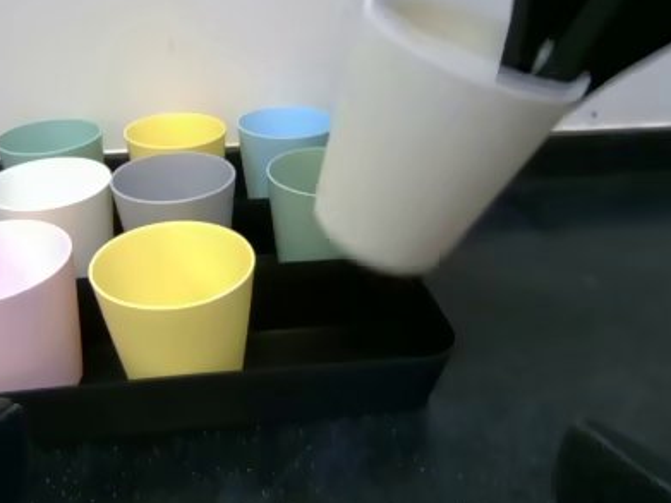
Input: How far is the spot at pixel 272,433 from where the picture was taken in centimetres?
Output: 27.7 cm
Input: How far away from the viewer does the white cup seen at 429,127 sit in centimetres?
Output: 17.2 cm
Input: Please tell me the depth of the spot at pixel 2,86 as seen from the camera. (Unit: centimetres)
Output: 40.9 cm
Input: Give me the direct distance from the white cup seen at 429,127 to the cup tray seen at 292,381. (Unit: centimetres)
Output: 14.4 cm
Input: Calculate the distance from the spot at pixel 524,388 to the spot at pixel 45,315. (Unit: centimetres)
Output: 25.4 cm
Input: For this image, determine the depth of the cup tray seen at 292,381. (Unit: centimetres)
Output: 26.5 cm
